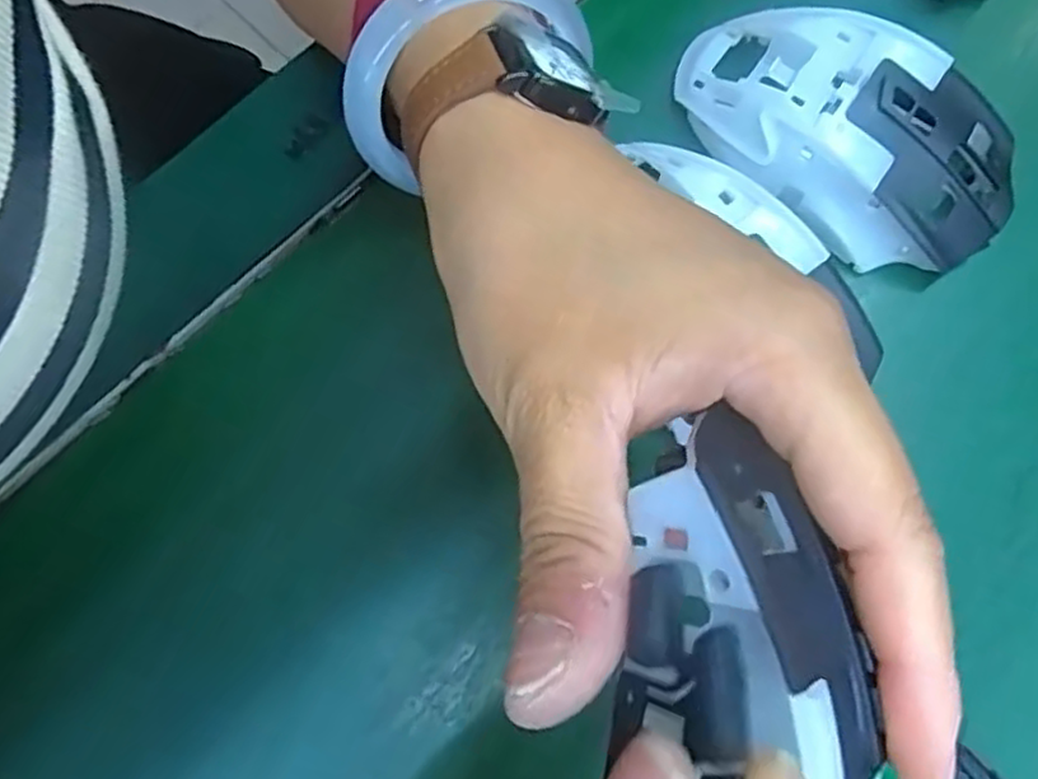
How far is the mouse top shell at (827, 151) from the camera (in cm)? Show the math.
Opposite edges: (719, 24), (988, 244)
True span ≈ 11.5 cm
Span in pixels = √((988 − 719)² + (244 − 24)²) = 348 px
Focal length ≈ 790 px
Depth = focal length × true span ÷ span in pixels = 790 × 11.5 ÷ 348 = 26.1 cm
